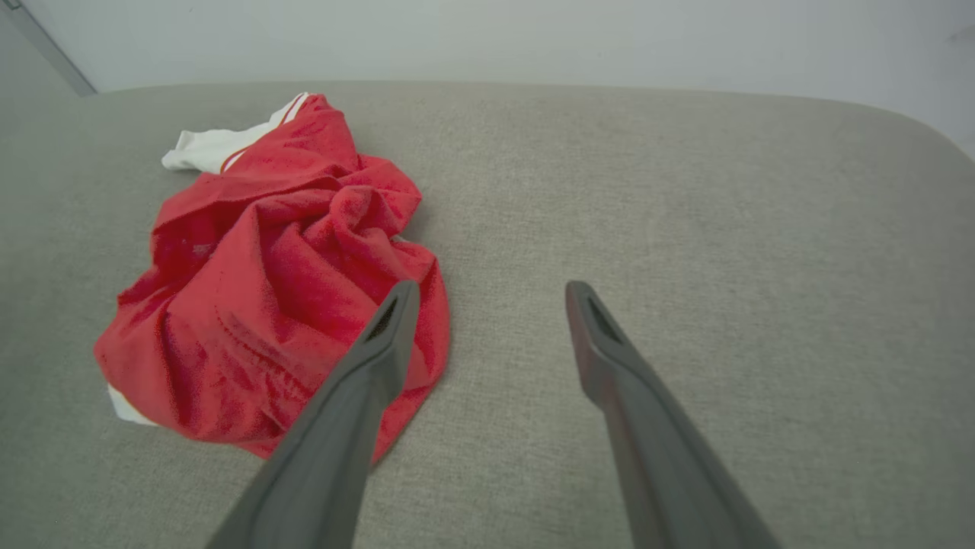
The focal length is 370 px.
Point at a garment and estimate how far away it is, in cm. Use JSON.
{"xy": [258, 281], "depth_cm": 14.3}
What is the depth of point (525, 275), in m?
0.222
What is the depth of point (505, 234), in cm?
24.2
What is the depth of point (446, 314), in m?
0.198
